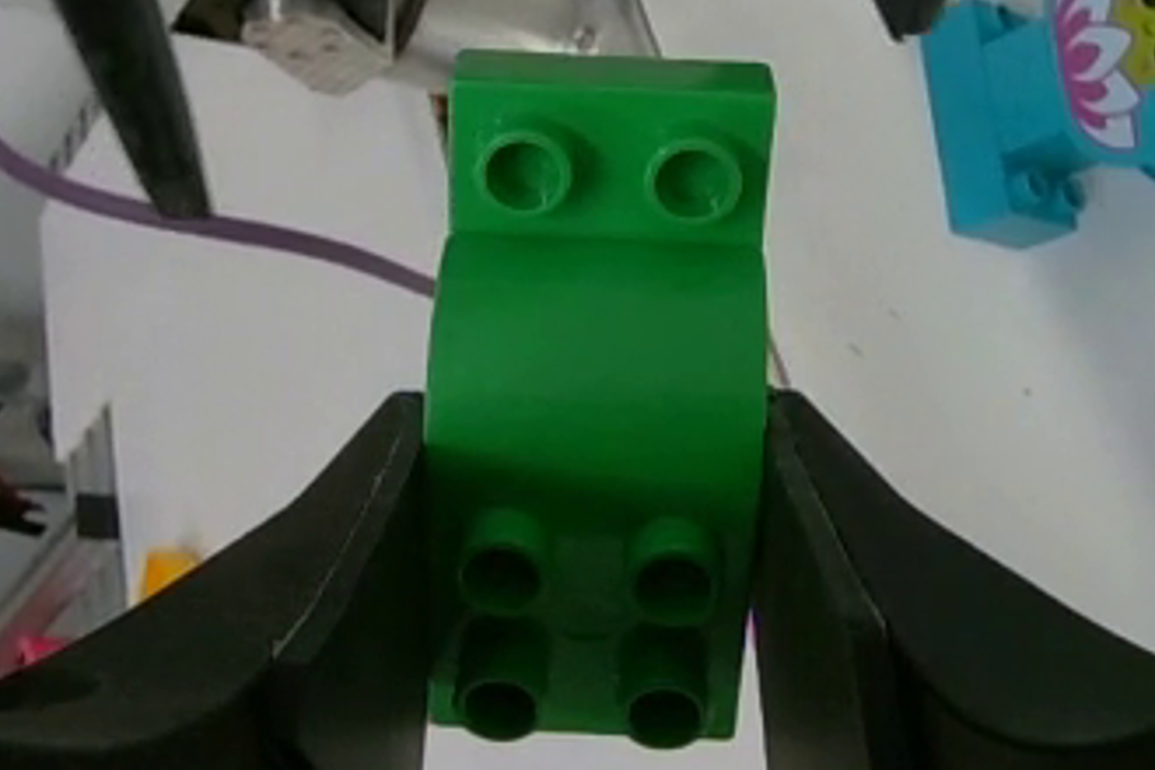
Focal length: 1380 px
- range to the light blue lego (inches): 13
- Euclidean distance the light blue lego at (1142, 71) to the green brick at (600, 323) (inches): 9
